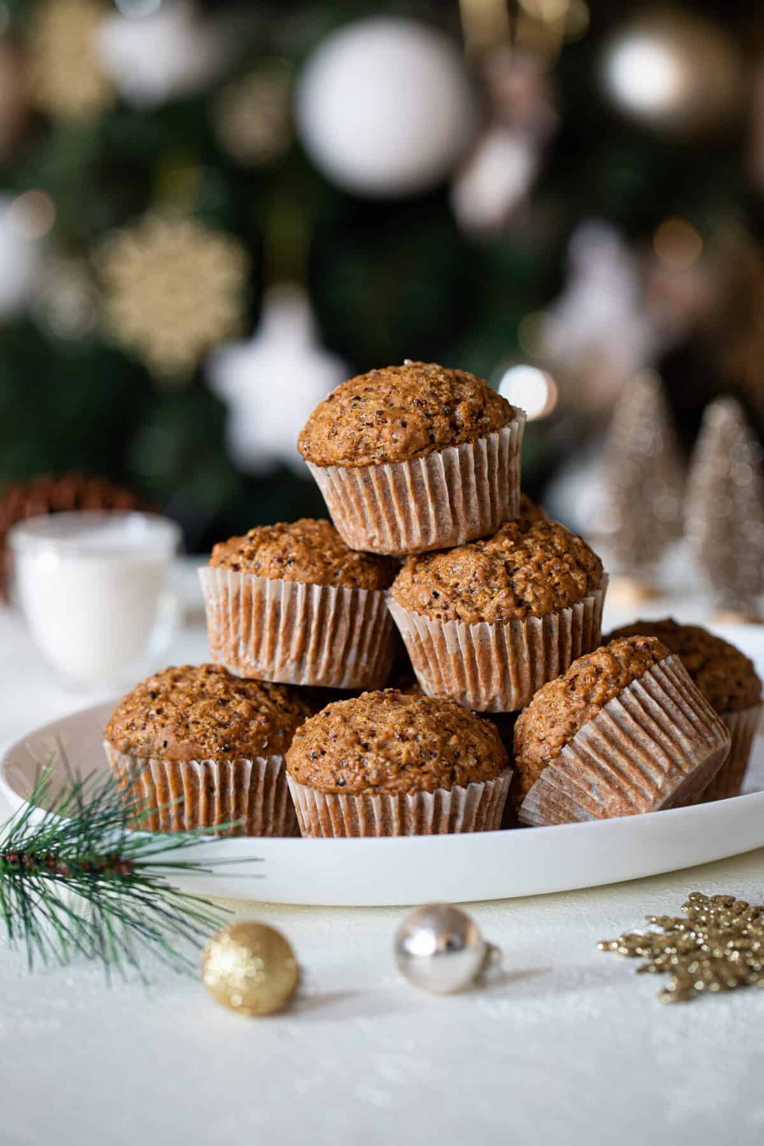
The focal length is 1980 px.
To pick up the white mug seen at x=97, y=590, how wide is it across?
Approximately 7.4 cm.
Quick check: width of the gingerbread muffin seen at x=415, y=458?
Approximately 7.0 cm.
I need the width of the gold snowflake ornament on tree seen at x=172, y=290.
Approximately 9.7 cm.
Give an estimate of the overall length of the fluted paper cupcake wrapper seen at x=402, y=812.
Approximately 6.2 cm.
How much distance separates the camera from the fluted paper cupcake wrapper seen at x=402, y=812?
Approximately 58.6 cm.
